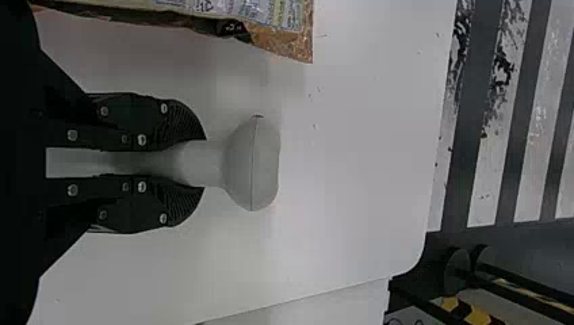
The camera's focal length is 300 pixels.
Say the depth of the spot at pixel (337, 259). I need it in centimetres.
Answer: That's 33.0 cm.
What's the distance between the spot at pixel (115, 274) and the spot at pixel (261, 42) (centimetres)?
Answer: Just about 20.2 cm.
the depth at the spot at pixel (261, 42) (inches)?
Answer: 8.5 in or so.
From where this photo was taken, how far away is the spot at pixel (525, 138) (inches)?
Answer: Its depth is about 91.2 in.
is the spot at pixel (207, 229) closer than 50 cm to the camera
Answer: Yep.
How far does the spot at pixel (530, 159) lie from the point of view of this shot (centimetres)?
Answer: The spot at pixel (530, 159) sits about 240.1 cm away.
